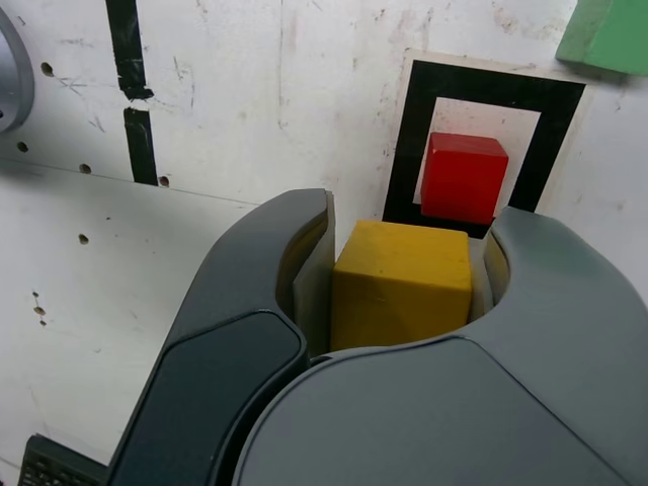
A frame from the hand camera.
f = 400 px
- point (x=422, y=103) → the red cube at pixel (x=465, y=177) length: 5.6 cm.
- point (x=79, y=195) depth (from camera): 31.4 cm.
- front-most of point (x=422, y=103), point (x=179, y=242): Point (x=422, y=103).
